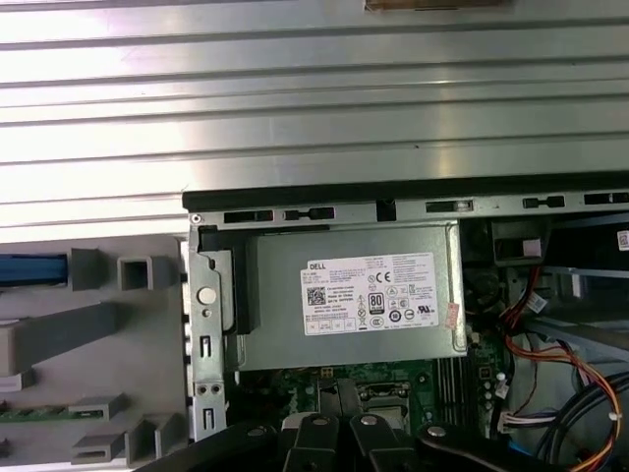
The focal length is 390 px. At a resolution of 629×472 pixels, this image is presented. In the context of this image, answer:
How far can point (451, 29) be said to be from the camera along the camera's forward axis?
1.286 feet

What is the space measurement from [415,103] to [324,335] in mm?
272

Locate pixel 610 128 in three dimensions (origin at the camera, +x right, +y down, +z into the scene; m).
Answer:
(0.301, -0.114, 0.390)

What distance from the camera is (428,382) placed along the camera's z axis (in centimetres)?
36.0

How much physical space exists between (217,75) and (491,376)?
0.390m

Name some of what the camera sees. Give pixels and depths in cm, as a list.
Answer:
- desk slats (314, 98): 38.7 cm
- power supply (354, 295): 22.2 cm

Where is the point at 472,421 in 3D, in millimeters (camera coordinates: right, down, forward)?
(145, 166, 353)

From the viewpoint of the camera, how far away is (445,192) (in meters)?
0.215

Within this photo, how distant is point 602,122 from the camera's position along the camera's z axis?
0.390 meters

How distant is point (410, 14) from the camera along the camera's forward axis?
39.1cm

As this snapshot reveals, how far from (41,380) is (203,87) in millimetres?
321

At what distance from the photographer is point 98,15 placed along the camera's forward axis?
0.385 metres

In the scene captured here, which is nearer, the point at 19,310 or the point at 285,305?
the point at 285,305

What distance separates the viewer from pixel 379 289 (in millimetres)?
222

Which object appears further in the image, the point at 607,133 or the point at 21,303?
the point at 607,133

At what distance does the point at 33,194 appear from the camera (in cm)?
37.8

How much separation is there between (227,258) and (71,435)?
294 mm
